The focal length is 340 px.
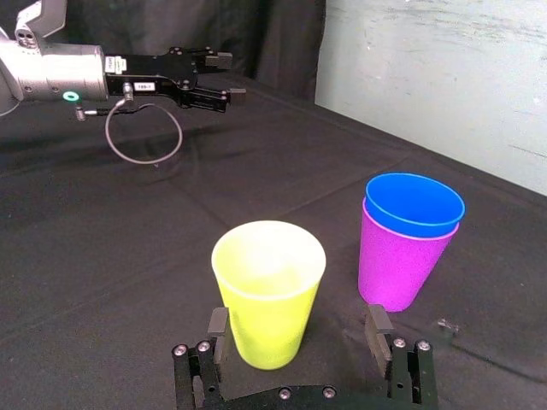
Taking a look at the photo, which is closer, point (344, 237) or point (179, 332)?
point (179, 332)

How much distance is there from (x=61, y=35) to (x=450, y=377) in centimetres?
86.7

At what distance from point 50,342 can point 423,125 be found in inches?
31.42

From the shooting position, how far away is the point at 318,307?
26.3 centimetres

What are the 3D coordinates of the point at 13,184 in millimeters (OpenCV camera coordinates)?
(-317, -32, 401)

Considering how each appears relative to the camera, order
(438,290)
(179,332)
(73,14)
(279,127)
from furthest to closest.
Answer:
(73,14) → (279,127) → (438,290) → (179,332)

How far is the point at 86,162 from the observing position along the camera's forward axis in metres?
0.450

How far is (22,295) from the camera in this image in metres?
0.265

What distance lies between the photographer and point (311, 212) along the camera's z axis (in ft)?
1.212

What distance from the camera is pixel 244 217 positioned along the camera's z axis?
14.11 inches

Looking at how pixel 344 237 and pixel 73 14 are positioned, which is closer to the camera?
pixel 344 237

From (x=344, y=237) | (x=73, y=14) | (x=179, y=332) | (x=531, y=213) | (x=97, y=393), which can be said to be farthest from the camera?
(x=73, y=14)

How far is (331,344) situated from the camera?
0.236 meters

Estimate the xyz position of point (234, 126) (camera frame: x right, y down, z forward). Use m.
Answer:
(-0.071, -0.140, 0.565)

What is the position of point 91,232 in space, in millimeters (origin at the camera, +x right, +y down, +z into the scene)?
(-184, 22, 331)

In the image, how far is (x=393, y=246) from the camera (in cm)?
21.5

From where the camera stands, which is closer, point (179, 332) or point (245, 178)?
point (179, 332)

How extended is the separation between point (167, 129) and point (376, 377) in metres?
0.476

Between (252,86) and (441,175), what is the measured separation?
48.4cm

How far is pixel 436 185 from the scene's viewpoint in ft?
0.792

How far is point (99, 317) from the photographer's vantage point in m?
0.250

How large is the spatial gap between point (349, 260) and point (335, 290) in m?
0.041

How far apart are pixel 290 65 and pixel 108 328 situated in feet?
2.663
